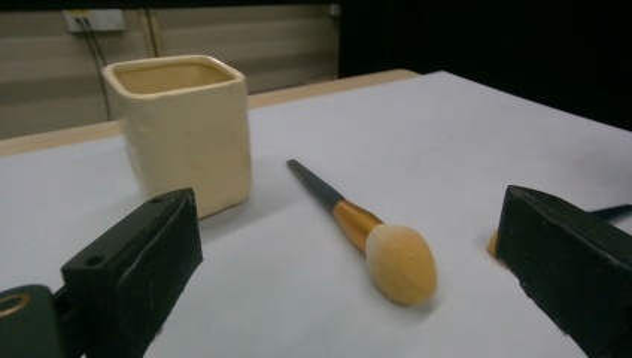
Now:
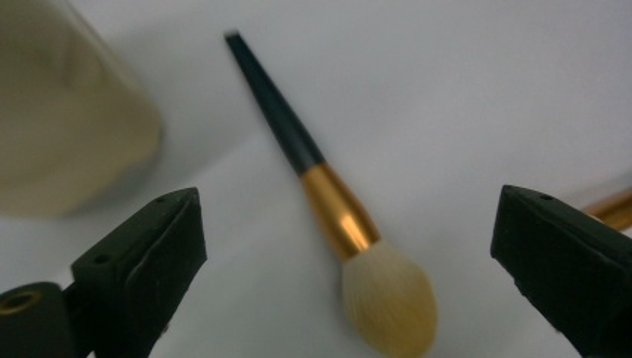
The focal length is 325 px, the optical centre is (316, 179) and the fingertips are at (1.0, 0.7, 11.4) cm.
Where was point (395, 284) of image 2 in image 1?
[397, 239]
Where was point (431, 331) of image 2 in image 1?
[432, 279]
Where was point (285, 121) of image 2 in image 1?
[321, 187]
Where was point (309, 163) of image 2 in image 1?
[336, 200]
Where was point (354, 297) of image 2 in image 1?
[373, 259]
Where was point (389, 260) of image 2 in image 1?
[391, 226]
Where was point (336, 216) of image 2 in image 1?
[354, 218]
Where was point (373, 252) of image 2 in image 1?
[380, 225]
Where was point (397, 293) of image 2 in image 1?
[399, 244]
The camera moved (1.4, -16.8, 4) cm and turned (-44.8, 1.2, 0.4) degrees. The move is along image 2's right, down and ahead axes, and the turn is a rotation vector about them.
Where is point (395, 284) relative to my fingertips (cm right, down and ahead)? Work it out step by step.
Match in image 1: (397, 239)
Lens distortion: small
Without the rotation = (397, 239) rotated by (44.8, -1.2, -0.4) degrees = (404, -43)
Disparity in y = -43 - 284 = -327 px
Pixels from centre = -43 - 179 = -222 px
Depth = (focal length · move down - pixels from centre · move ahead) / disparity = (325 · (-16.8) - (-222) · 4) / (-327) = (-5460 - (-888)) / (-327) = -4572 / (-327) = 14.0 cm
Right of the camera = (x - centre x) · depth / focal length = (395 - 316) · 14.0 / 325 = 3.4 cm
Down from the camera = (y - centre y) · depth / focal length = (284 - 179) · 14.0 / 325 = 4.5 cm
Offset = (right, down, depth) - fingertips = (3.4, 4.5, 14.0) - (1.0, 0.7, 11.4) = (2.4, 3.8, 2.6) cm
Between the fingers? no
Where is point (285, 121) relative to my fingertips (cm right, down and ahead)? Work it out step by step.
Match in image 1: (321, 187)
Lens distortion: small
Without the rotation = (321, 187) rotated by (44.8, -1.2, -0.4) degrees = (313, -128)
Disparity in y = -128 - 121 = -249 px
Pixels from centre = -128 - 179 = -307 px
Depth = (focal length · move down - pixels from centre · move ahead) / disparity = (325 · (-16.8) - (-307) · 4) / (-249) = (-5460 - (-1228)) / (-249) = -4232 / (-249) = 17.0 cm
Right of the camera = (x - centre x) · depth / focal length = (285 - 316) · 17.0 / 325 = -1.6 cm
Down from the camera = (y - centre y) · depth / focal length = (121 - 179) · 17.0 / 325 = -3.0 cm
Offset = (right, down, depth) - fingertips = (-1.6, -3.0, 17.0) - (1.0, 0.7, 11.4) = (-2.6, -3.7, 5.6) cm
Between the fingers? no
